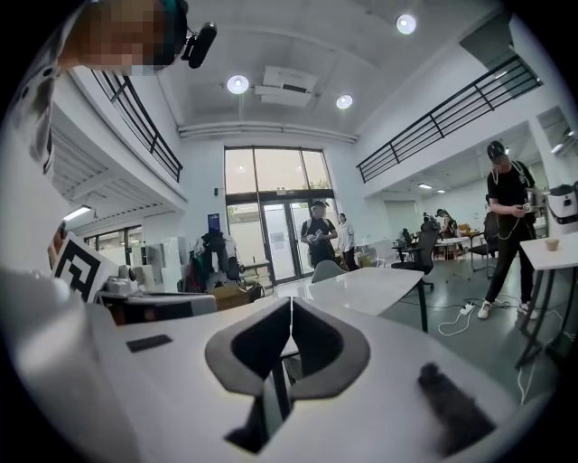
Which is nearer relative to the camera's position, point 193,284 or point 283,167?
point 193,284

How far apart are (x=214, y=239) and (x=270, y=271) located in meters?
1.695

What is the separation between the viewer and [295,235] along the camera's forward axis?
4.068 meters

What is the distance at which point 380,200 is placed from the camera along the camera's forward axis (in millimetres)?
4988

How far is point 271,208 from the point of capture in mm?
3989

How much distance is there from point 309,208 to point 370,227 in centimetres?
238.4

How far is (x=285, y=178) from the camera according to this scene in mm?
4248

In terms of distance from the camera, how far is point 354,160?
488.6 centimetres

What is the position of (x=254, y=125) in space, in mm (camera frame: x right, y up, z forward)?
(-1181, 3247, 3451)

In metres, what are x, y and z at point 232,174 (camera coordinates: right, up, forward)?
(-1.829, 1.745, 3.747)

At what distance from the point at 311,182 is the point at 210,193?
316.2cm

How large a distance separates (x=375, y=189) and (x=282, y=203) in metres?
3.201

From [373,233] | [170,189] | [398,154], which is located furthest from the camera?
[373,233]

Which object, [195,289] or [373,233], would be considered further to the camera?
[373,233]

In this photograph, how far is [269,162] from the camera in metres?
4.171

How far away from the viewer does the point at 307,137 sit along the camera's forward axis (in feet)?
14.219

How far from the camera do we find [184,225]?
298.8 cm
